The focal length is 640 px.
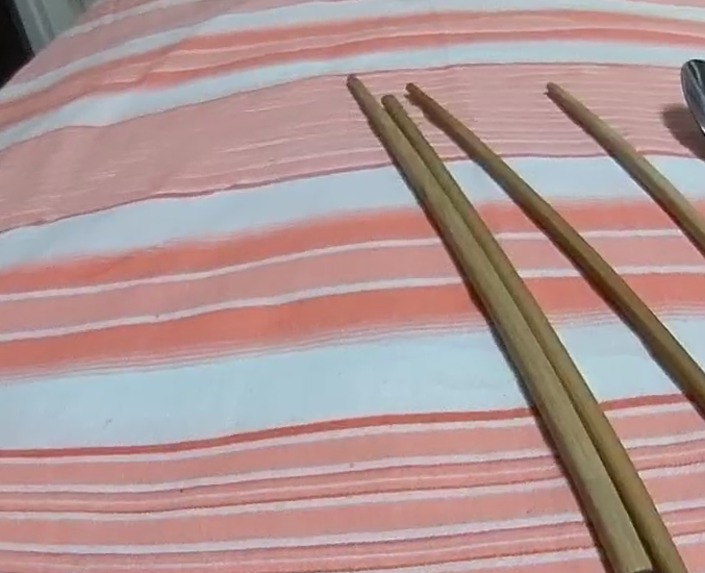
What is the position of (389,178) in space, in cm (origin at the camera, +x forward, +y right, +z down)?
(21.6, 1.2, -3.7)

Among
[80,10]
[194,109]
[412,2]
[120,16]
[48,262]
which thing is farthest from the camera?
[80,10]

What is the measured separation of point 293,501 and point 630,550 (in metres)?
0.07

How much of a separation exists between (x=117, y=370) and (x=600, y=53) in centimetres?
25.5

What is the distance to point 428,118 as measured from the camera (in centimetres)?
24.6

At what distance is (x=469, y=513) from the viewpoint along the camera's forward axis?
123 mm

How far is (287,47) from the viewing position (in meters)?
0.32

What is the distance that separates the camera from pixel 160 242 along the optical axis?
209mm

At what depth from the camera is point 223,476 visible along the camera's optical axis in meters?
0.14

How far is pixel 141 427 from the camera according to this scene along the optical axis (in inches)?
5.97

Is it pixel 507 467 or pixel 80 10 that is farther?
pixel 80 10

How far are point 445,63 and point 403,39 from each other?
4.0 centimetres

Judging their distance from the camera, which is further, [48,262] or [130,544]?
[48,262]

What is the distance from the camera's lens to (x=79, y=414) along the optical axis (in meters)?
0.16

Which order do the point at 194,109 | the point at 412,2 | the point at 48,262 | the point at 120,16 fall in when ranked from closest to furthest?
the point at 48,262, the point at 194,109, the point at 412,2, the point at 120,16

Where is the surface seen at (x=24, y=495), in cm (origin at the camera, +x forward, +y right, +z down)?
(14.0, -8.3, 4.9)

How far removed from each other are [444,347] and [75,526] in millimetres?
99

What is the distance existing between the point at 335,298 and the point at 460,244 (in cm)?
3.9

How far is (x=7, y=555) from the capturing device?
127 mm

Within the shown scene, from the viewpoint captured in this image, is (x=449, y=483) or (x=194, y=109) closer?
(x=449, y=483)

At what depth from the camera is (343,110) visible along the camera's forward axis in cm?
25.8

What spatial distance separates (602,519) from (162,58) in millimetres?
324

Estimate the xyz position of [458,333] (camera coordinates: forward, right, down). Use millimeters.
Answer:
(160, 27, 12)
